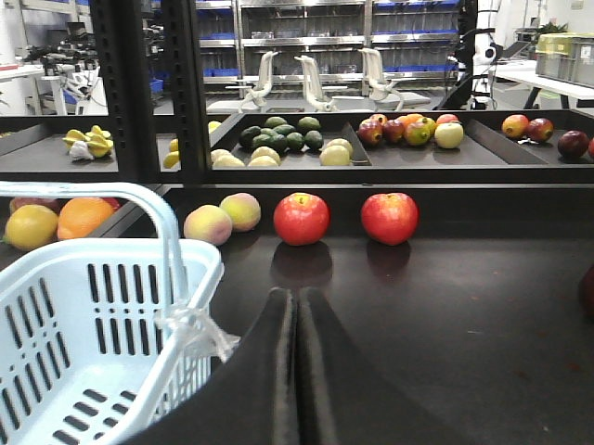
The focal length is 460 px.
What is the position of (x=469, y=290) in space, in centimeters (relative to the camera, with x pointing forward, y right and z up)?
(65.4, 25.0, -11.7)

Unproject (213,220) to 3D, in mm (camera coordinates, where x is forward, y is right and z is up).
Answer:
(775, -135, -20)

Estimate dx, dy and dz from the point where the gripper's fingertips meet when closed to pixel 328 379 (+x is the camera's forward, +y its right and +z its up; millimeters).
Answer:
(-44, 6, 2)

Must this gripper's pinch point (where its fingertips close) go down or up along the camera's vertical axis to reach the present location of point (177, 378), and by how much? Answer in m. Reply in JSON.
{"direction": "down", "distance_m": 0.100}

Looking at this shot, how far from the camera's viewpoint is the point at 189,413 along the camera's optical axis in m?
0.07

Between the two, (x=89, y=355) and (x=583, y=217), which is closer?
(x=89, y=355)

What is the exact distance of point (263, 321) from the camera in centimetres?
9.6

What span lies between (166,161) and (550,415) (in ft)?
3.36

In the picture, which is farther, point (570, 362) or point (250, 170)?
point (250, 170)

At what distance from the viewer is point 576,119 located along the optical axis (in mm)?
1489

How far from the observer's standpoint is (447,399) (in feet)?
1.53

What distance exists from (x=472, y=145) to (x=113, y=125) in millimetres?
1054

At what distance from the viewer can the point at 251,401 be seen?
0.07 metres

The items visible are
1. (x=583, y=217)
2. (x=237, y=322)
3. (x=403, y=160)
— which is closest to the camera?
(x=237, y=322)

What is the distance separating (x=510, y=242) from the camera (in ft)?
2.61

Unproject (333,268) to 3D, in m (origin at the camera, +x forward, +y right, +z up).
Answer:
(0.731, 0.065, -0.096)

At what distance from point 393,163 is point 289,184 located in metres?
0.45

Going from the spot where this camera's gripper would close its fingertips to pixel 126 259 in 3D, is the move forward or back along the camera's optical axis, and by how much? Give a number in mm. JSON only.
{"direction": "forward", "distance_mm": 360}

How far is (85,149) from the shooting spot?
1377mm

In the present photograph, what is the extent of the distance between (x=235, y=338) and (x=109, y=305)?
0.22 m

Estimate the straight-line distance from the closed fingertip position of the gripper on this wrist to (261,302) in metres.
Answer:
0.54

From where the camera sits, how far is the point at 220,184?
101.9cm

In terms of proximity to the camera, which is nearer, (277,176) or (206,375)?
(206,375)

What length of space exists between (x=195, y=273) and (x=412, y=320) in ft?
0.95

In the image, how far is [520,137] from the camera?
57.47 inches

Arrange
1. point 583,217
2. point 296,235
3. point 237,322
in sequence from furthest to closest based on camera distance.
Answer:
point 583,217 → point 296,235 → point 237,322

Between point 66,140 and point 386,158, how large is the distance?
997 mm
